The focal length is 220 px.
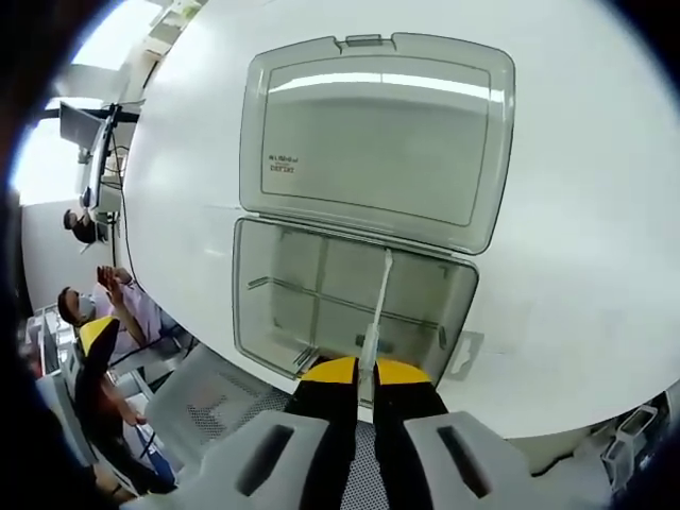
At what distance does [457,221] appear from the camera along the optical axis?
114 mm

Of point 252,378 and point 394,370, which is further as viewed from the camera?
point 252,378

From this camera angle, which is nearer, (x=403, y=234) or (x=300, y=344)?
(x=403, y=234)

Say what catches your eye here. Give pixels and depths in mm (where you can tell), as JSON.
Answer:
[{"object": "divider", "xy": [340, 299], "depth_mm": 181}, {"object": "clear plastic box", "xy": [255, 287]}, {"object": "white table", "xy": [595, 213]}, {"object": "open lid", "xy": [372, 138], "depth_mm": 112}]

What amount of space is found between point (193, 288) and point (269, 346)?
0.531 ft

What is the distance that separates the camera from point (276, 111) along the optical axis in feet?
0.387

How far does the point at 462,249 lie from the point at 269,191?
0.131 meters

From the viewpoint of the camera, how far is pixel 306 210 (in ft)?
0.460

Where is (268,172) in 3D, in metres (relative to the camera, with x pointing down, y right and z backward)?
(-0.060, -0.062, -0.140)

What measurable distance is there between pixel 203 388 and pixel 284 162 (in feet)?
0.968

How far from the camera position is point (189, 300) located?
251mm

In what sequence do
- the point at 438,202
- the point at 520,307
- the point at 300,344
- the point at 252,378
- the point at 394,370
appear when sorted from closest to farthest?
the point at 394,370 → the point at 438,202 → the point at 520,307 → the point at 300,344 → the point at 252,378

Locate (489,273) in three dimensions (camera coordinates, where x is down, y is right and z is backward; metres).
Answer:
(0.012, 0.099, -0.147)

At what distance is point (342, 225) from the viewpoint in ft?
0.426

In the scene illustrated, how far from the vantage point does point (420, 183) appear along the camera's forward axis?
0.373 feet

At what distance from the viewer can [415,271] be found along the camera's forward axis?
0.161 metres

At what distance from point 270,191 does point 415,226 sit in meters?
0.101

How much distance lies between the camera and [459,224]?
114mm
